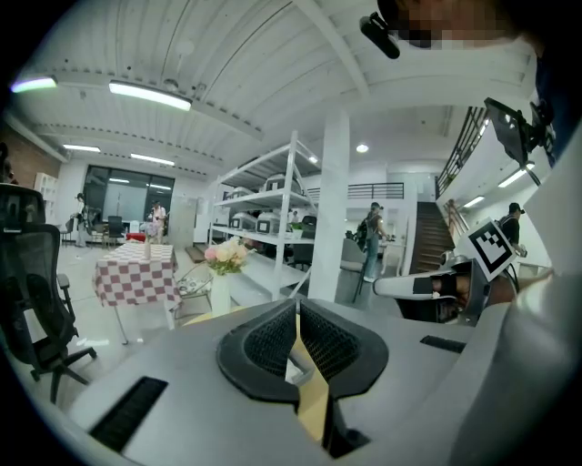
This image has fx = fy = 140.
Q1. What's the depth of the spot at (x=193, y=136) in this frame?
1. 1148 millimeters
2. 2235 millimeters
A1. 2

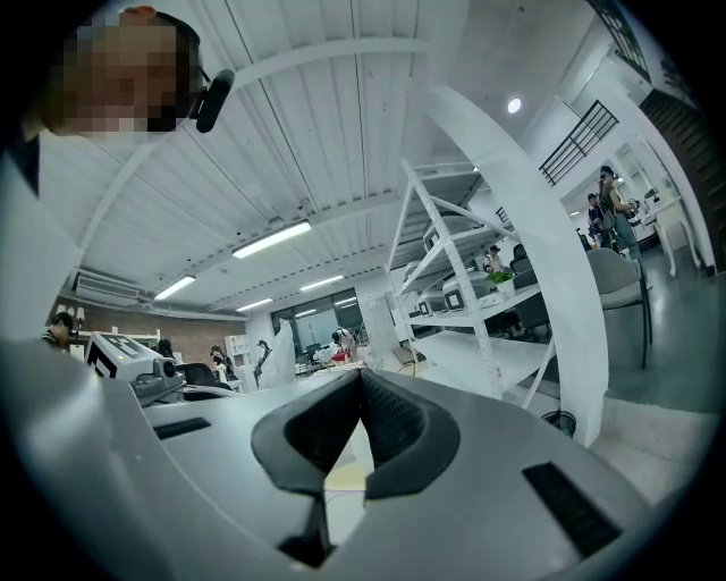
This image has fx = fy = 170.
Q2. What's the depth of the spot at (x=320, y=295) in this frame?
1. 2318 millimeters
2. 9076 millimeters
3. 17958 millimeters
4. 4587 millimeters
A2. 4

